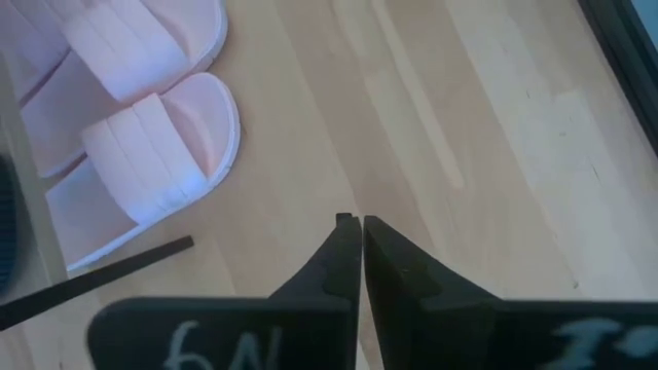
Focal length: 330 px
Input: hey which is further back, the spot at (111, 83) or the spot at (88, 113)
Output: The spot at (88, 113).
Input: The bare table seen at (350, 175) to the spot at (302, 204), how far?
Output: Roughly 2.0in.
Input: Estimate the real-world distance between the spot at (60, 34) and the spot at (88, 113).
Output: Roughly 3.0in.
